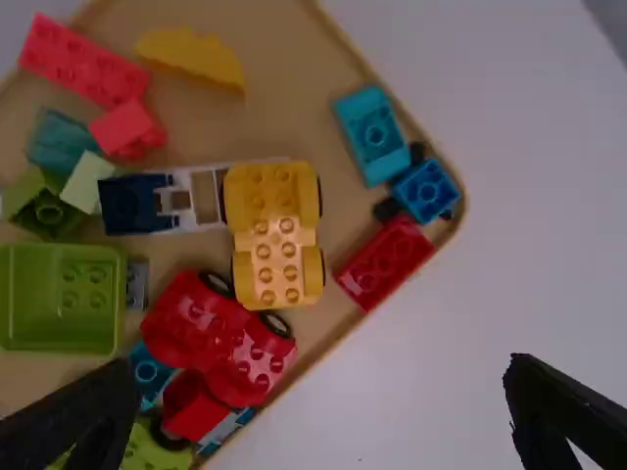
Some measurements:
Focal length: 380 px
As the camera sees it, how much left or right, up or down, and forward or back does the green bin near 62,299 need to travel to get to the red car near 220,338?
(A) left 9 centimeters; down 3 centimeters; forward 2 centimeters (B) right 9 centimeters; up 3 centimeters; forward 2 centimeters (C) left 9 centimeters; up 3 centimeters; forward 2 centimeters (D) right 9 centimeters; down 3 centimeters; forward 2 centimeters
(D)
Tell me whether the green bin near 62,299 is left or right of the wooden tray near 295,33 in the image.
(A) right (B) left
(B)
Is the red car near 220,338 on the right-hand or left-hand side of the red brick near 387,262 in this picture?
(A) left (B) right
(A)
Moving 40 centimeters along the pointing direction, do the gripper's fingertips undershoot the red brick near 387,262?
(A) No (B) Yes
(A)
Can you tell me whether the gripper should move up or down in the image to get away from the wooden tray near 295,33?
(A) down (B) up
(A)
